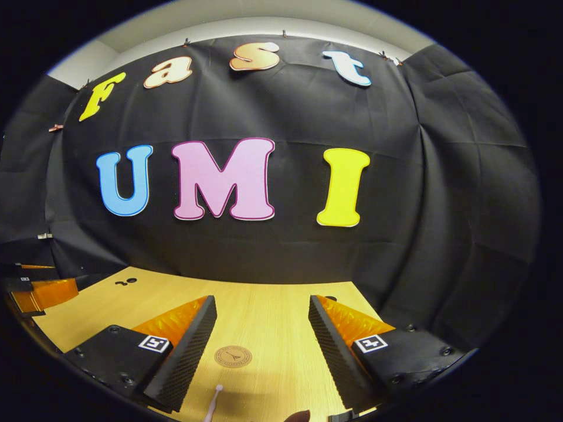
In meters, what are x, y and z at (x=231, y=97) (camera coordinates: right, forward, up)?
(-0.164, 0.545, 0.469)

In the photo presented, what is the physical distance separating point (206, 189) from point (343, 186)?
48.4cm

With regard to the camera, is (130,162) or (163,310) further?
(130,162)

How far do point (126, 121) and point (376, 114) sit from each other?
1.03 metres

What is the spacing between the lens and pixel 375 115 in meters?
0.59

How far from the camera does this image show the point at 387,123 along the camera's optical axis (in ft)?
1.96

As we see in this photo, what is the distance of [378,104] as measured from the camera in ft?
1.90

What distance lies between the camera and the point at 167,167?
58.4 cm

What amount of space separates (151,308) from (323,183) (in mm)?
787

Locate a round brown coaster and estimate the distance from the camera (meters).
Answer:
(233, 356), 0.301 meters

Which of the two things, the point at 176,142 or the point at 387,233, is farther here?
the point at 387,233

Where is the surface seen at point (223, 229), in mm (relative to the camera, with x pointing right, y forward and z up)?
(-210, 659, -77)

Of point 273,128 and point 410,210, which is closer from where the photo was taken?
point 273,128

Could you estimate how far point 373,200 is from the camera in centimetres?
66.0

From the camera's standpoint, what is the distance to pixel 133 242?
2.113ft

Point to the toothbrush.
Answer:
[213,402]

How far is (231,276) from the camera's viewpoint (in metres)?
0.72

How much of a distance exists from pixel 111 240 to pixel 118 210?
0.22 meters

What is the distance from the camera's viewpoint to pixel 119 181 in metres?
0.56
